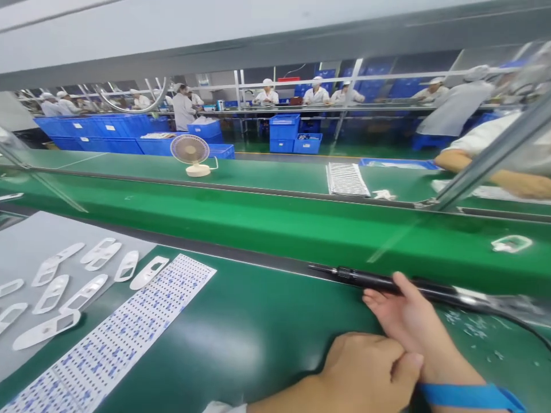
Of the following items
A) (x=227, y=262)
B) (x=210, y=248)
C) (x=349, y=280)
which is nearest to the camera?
(x=349, y=280)

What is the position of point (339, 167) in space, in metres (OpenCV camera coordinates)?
(0.279, -0.236, 0.844)

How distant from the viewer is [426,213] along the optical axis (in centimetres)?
63.3

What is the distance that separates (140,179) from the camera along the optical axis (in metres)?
0.690

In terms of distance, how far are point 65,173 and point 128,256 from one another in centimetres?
90.0

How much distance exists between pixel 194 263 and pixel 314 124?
4.823 meters

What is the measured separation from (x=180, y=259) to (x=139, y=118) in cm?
287.4

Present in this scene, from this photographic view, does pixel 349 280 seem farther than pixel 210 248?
No

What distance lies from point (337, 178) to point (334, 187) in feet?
0.267

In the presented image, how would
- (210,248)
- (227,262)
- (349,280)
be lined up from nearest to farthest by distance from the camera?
(349,280) → (227,262) → (210,248)

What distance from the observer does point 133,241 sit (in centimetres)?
44.4

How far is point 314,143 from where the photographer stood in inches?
128.56

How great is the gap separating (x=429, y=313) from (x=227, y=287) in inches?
12.49

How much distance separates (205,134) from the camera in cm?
314.9

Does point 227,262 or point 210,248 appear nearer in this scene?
point 227,262

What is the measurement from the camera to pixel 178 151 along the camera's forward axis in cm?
69.2

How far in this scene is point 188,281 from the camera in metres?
0.361

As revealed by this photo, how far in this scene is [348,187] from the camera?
69.8 cm

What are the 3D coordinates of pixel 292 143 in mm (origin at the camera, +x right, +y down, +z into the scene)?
(260, -1411, 3013)

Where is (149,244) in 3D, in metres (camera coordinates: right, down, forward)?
(-0.340, 0.138, 0.436)

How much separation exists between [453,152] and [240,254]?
101.1 centimetres

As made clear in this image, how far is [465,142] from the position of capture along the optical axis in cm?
81.5
